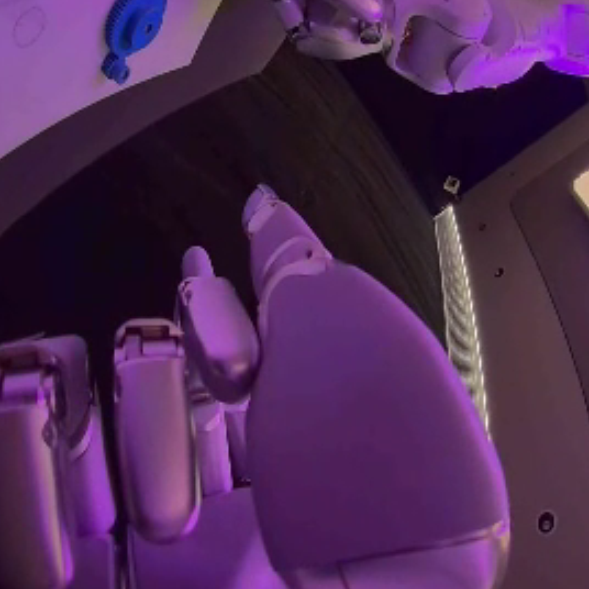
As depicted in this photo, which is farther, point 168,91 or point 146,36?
point 168,91

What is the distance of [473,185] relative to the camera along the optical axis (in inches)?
99.22

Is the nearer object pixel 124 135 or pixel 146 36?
pixel 146 36

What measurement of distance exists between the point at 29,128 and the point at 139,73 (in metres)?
0.14

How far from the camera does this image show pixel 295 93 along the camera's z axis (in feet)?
4.81

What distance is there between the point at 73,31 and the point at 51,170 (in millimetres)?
148

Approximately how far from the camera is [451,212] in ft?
8.29

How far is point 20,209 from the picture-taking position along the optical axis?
22.4 centimetres

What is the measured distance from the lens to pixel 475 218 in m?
2.24

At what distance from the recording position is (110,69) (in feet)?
0.67

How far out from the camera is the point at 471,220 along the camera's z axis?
2.27m

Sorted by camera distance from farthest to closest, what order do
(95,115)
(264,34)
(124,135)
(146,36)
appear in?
(264,34)
(124,135)
(95,115)
(146,36)

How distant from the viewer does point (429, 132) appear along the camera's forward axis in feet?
7.80

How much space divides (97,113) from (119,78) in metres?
0.08

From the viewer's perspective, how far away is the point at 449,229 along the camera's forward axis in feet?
7.95

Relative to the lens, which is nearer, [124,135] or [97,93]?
[97,93]

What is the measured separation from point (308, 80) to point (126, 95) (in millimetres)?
1657

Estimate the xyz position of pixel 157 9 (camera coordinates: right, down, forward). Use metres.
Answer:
(-0.111, -0.193, 0.189)

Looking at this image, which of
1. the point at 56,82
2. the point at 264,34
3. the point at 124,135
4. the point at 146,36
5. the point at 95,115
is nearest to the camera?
the point at 56,82

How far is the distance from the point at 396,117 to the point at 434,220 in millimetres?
864

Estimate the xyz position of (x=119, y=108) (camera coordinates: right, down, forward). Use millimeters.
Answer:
(-208, -183, 294)

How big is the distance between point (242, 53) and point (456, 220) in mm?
2468

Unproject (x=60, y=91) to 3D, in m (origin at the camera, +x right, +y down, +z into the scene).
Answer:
(-0.188, -0.137, 0.174)
